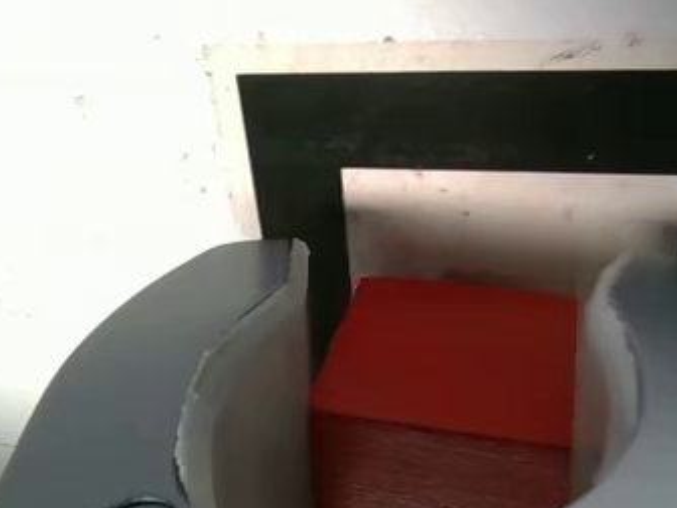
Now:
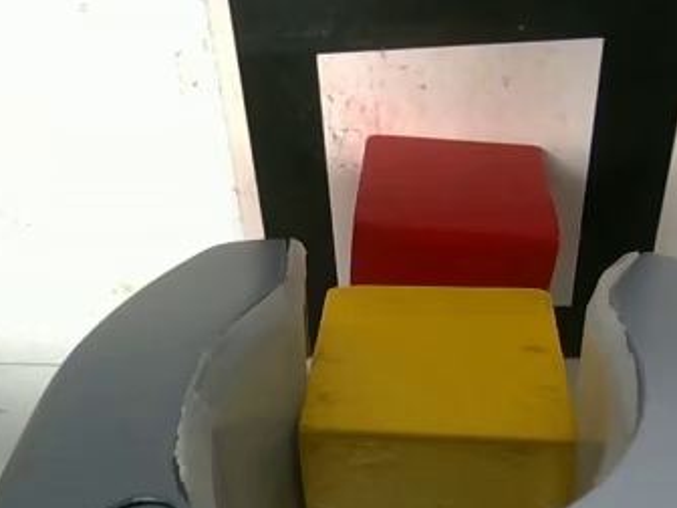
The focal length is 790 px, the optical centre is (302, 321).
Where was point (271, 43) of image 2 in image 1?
[289, 152]
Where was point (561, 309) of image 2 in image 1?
hidden
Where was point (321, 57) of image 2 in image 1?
[346, 172]
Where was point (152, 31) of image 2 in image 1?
[155, 130]
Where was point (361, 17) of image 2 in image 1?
[394, 131]
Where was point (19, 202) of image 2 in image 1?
[17, 291]
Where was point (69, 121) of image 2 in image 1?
[67, 216]
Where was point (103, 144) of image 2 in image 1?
[104, 242]
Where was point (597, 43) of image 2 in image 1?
out of view
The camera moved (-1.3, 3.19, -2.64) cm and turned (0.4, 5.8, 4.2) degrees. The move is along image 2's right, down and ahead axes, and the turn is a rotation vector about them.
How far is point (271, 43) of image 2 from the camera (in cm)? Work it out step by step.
Same point in image 1: (289, 152)
Lens distortion: small
Corrected for the turn = (289, 152) rotated by (-0.4, -5.8, -4.2) degrees = (196, 161)
Parallax in y = 161 − 43 = 118 px
Pixels from centre = 161 − 321 = -160 px
Depth = (focal length × move down − pixels from centre × move ahead) / parallax = (790 × 3.19 − (-160) × (-2.64)) / 118 = (2520.1 − 422.4) / 118 = 2097.7 / 118 = 17.8 cm
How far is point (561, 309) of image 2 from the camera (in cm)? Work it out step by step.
Same point in image 1: hidden, so can't triangulate
Depth ≈ 20.9 cm
